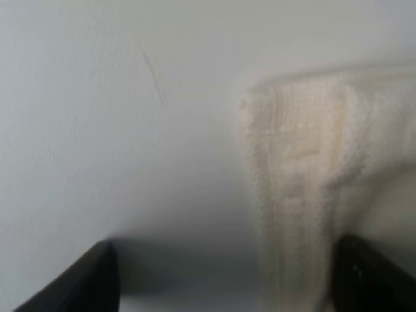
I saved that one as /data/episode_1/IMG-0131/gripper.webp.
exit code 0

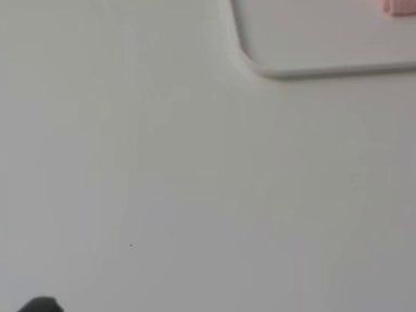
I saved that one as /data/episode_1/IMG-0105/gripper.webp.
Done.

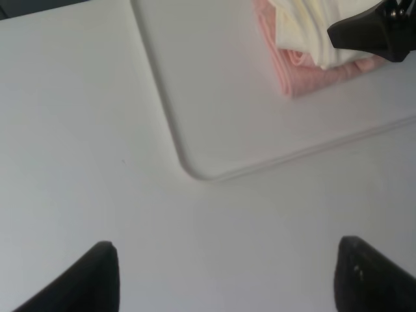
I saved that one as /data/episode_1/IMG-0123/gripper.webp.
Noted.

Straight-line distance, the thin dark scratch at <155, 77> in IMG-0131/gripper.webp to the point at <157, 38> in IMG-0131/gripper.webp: 1.0 cm.
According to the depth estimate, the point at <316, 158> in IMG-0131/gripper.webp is 10.5 cm from the camera.
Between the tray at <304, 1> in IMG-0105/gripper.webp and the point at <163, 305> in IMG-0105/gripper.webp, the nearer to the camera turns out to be the point at <163, 305> in IMG-0105/gripper.webp.
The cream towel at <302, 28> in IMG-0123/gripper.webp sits 39.9 cm from the camera.
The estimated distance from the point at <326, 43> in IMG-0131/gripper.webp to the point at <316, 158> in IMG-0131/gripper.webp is 3.0 cm.
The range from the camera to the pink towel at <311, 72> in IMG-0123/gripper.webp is 44.1 cm.
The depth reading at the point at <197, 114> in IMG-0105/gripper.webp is 51.8 cm.
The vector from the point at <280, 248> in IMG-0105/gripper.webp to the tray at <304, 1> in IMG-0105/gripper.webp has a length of 26.1 cm.
